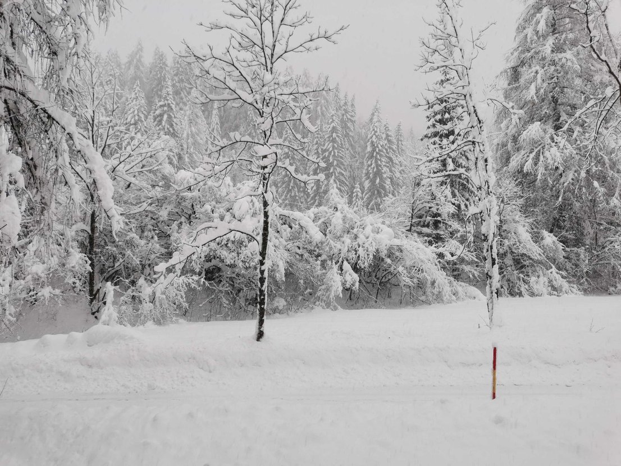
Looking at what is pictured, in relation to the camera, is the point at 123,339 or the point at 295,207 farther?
the point at 295,207

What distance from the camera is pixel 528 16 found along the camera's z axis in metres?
16.7

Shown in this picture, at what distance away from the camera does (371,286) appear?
19688 millimetres

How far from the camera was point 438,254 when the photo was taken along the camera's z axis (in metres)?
19.4

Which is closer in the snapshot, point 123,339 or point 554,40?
point 123,339

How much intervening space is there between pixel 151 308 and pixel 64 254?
824 cm

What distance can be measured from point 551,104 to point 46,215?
19428 mm

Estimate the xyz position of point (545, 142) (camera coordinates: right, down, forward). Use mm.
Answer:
(10043, -3852, 14961)

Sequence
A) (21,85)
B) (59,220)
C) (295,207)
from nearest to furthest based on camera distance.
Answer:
1. (21,85)
2. (59,220)
3. (295,207)

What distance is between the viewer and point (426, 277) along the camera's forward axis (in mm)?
15891

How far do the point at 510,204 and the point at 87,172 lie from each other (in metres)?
17.7

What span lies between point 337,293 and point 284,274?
10.6 ft

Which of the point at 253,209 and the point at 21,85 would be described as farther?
the point at 253,209

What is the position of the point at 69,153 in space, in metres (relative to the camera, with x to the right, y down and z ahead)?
(-3.29, -1.09, 4.79)

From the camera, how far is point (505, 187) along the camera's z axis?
55.9ft

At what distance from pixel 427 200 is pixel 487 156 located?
10.6 meters

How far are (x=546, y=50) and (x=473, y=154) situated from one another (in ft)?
33.2

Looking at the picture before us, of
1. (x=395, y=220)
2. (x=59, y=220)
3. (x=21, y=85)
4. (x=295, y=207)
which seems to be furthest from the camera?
(x=295, y=207)

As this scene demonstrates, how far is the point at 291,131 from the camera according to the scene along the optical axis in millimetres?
7777

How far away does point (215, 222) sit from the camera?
7.86 meters

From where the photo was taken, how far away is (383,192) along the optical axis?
3150 centimetres

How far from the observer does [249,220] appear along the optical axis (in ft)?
28.5

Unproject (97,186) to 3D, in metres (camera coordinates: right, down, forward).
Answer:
(-2.59, -0.57, 4.26)
